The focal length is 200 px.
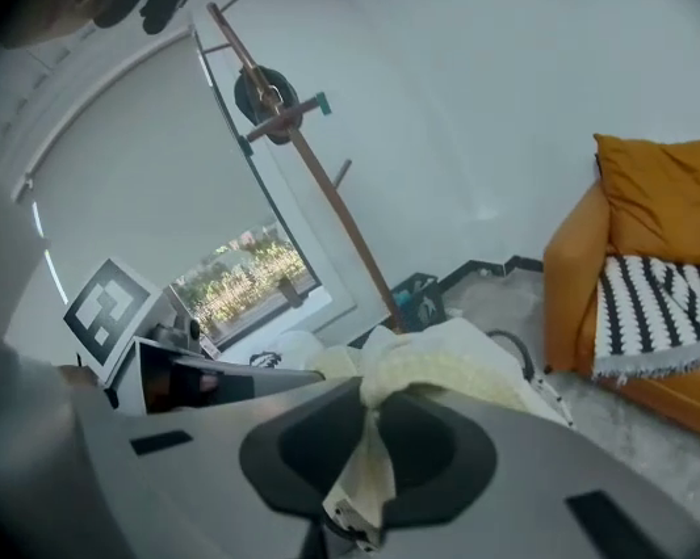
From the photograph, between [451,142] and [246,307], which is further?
[246,307]

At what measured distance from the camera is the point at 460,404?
0.07m

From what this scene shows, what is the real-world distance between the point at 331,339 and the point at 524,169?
1.27 metres

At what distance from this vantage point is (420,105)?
0.86 meters

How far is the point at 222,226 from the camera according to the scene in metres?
0.97

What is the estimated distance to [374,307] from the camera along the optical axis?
107.1cm

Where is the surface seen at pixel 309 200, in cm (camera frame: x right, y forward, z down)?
(-19.3, 88.6, -36.7)

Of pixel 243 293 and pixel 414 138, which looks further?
pixel 243 293

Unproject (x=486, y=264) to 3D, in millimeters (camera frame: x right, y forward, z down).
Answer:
(823, 1033, -96)

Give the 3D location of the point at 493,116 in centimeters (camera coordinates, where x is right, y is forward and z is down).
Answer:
(60.9, 59.5, -73.9)

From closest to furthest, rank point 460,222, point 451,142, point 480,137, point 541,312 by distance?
point 541,312
point 480,137
point 451,142
point 460,222

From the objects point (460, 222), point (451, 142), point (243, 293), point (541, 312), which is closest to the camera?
point (541, 312)

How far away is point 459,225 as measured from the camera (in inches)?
41.56

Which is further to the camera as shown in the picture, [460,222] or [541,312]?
[460,222]

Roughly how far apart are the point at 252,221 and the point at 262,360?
716 millimetres

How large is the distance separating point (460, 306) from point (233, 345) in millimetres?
1399

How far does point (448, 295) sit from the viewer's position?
108.6 centimetres

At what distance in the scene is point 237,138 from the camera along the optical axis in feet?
2.92

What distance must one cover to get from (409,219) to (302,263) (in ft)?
2.28

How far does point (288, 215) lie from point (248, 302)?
0.68 meters

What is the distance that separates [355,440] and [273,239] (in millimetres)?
1233

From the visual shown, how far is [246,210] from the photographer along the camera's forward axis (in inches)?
39.04

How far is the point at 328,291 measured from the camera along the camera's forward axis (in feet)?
3.28
